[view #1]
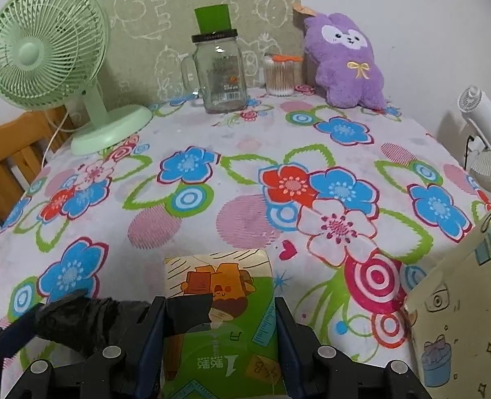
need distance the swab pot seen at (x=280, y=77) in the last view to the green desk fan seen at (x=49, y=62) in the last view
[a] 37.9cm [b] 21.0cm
a
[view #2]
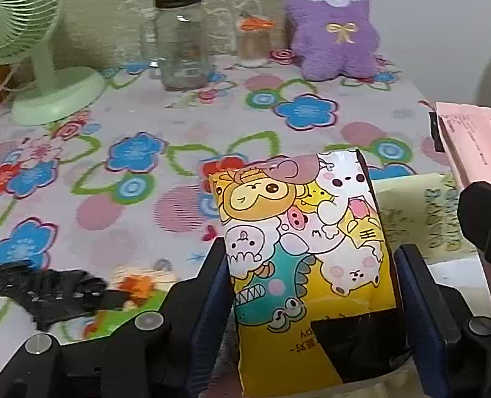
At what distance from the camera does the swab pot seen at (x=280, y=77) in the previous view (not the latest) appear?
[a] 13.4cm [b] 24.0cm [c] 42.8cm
c
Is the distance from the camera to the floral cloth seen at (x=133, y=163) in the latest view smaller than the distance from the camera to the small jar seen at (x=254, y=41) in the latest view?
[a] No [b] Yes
b
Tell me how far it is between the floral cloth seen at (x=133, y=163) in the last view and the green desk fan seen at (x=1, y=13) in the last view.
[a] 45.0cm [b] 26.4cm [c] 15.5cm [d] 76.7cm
b
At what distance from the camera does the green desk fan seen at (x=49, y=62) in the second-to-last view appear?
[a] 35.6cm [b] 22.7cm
b
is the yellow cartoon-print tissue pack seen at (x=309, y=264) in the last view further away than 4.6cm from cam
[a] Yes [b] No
a
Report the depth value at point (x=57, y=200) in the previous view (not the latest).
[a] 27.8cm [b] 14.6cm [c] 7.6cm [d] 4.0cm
a
